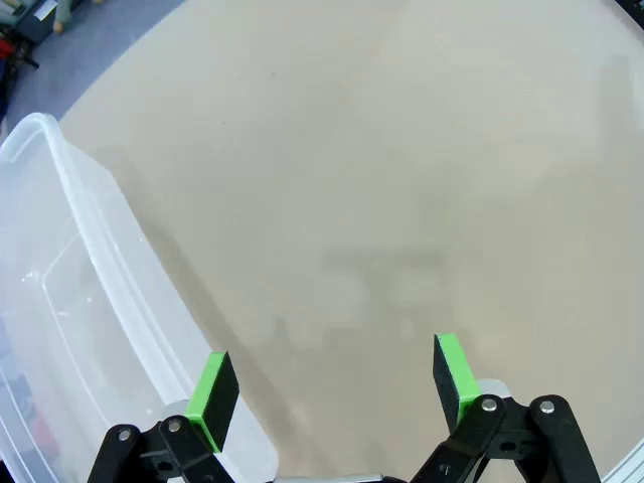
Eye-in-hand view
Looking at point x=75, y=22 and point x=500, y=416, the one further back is point x=75, y=22.
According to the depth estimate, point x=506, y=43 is 9.7 inches from the camera.
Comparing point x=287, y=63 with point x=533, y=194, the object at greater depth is point x=287, y=63.
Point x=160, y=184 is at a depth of 10.9 inches.
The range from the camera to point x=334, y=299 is 9.8 inches.
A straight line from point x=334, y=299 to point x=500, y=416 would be 6.6 inches long.
